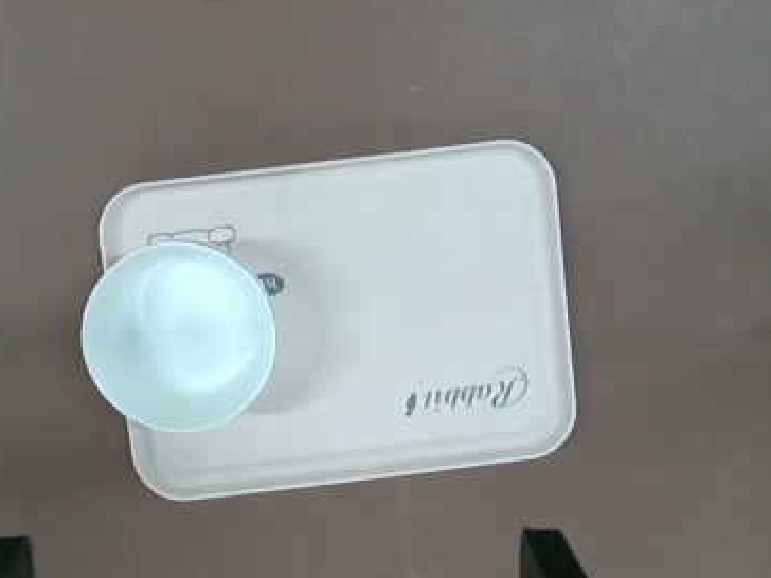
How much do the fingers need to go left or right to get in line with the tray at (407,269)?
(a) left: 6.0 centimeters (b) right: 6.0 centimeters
b
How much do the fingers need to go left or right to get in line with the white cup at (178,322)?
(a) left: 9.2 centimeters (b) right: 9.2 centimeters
a
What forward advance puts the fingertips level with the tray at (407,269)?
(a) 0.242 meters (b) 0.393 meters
b
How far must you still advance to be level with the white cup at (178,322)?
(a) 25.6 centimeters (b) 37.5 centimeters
b
